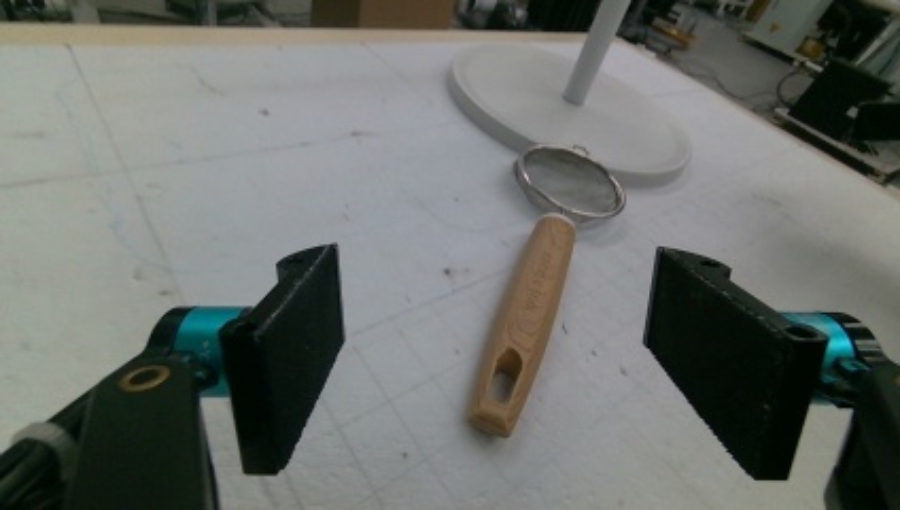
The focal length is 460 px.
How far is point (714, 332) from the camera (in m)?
0.081
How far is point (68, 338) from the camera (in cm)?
15.1
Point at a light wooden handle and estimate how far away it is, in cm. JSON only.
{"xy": [531, 304], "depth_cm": 19.4}
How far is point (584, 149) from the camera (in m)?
0.322
